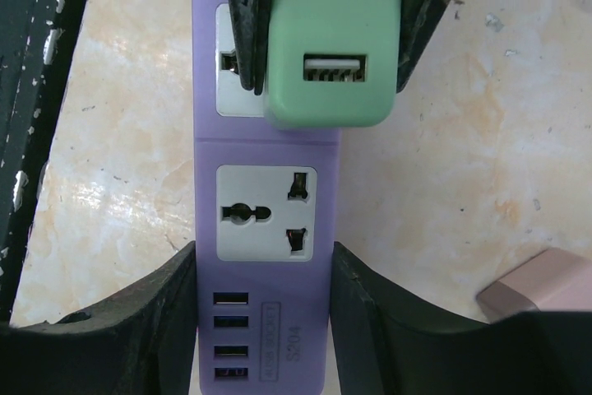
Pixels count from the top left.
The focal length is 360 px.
If a level laser beam moves upward across the image from its bottom, which of the purple power strip at (x=265, y=330) or the green plug at (x=330, y=66) does it cross first?
the purple power strip
If depth keying removed only the more distant of the purple power strip at (x=265, y=330) and the green plug at (x=330, y=66), would the green plug at (x=330, y=66) stay in the picture?
yes
